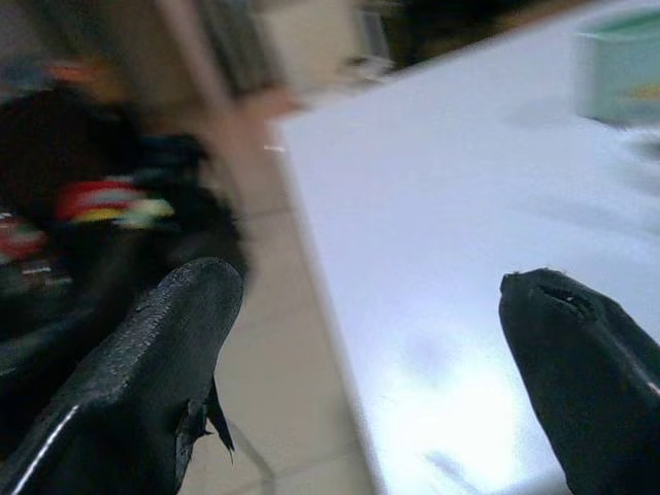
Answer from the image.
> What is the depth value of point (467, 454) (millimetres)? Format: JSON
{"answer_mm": 194}
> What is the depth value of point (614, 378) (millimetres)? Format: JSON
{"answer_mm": 66}
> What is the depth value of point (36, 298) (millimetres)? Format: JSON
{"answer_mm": 1024}
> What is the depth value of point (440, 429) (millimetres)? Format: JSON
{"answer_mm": 207}
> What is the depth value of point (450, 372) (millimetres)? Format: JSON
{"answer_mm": 230}
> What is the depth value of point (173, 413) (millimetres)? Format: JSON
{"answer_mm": 67}
